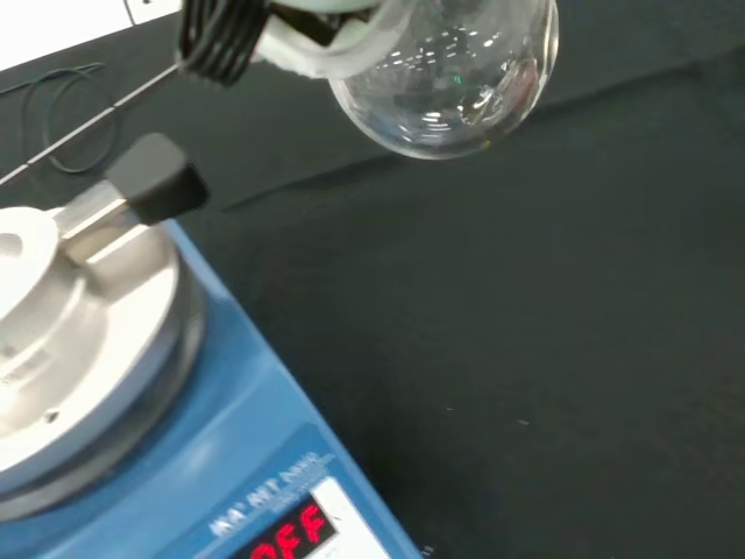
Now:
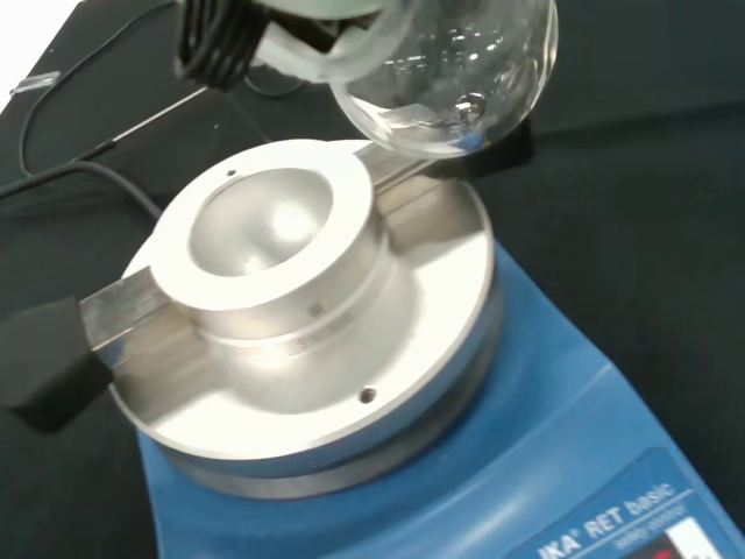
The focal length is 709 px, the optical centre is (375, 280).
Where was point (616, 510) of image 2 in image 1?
[273, 481]
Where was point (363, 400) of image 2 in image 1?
[48, 421]
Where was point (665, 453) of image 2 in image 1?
[314, 428]
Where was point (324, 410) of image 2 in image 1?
[17, 436]
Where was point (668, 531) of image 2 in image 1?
[313, 491]
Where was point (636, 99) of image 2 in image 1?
[374, 142]
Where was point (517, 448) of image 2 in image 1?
[199, 445]
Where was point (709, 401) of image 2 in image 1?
[405, 386]
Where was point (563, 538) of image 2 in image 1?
[230, 512]
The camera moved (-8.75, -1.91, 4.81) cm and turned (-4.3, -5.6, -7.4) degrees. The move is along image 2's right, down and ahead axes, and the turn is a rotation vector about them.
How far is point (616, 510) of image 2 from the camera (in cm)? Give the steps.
In image 1: (273, 481)
Lens distortion: small
With the camera's turn undone = (273, 481) rotated by (4.3, 5.6, 7.4) degrees = (323, 413)
Parallax in x = 323 - 616 = -293 px
Pixels from centre = 323 - 375 = -52 px
Depth = (focal length · move right - pixels from centre · move ahead) / parallax = (709 · (-8.75) - (-52) · 4.81) / (-293) = (-6203.75 - (-250.12)) / (-293) = -5953.63 / (-293) = 20.3 cm
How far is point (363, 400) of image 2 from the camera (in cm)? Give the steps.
In image 1: (48, 421)
Lens distortion: small
With the camera's turn undone = (48, 421) rotated by (4.3, 5.6, 7.4) degrees = (120, 325)
Parallax in x = 120 - 363 = -243 px
Pixels from centre = 120 - 375 = -255 px
Depth = (focal length · move right - pixels from centre · move ahead) / parallax = (709 · (-8.75) - (-255) · 4.81) / (-243) = (-6203.75 - (-1226.55)) / (-243) = -4977.2 / (-243) = 20.5 cm
